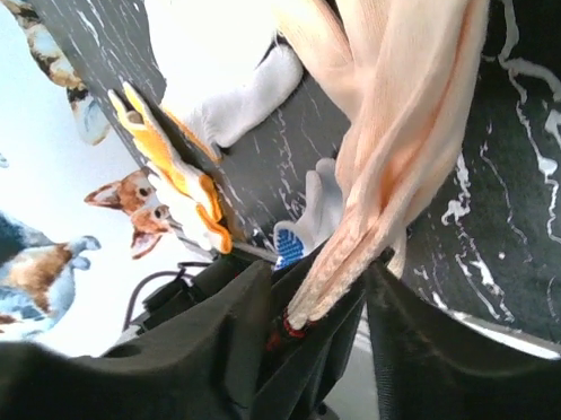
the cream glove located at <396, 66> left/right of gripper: right
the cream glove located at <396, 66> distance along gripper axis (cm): 3.3
